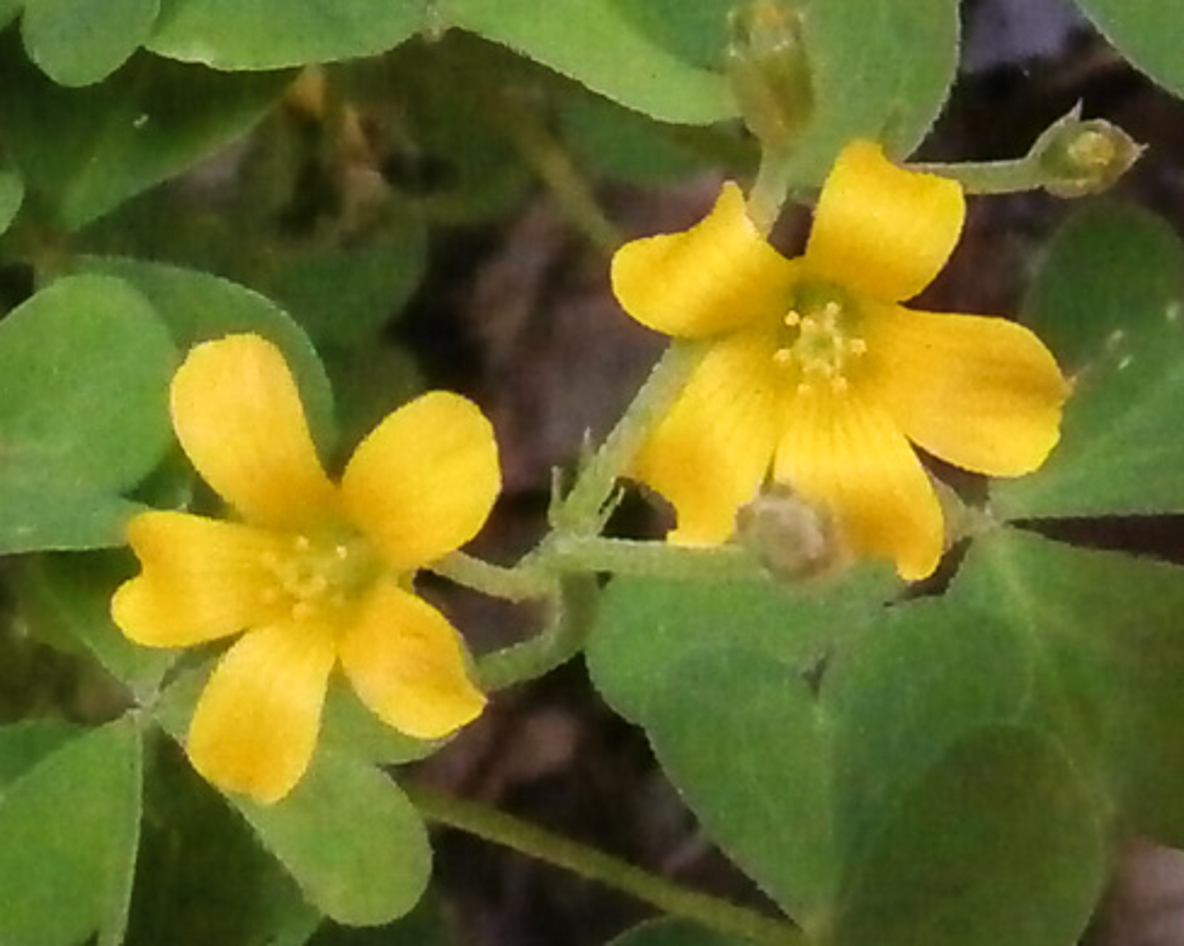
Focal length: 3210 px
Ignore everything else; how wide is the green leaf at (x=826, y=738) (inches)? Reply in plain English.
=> roughly 0.4 in
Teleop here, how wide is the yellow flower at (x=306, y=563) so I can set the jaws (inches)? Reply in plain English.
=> About 0.5 in across.
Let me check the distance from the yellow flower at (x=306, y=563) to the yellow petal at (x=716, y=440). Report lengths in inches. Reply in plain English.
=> roughly 0.5 in
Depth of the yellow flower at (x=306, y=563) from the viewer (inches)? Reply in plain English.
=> Looks like 3.5 in.
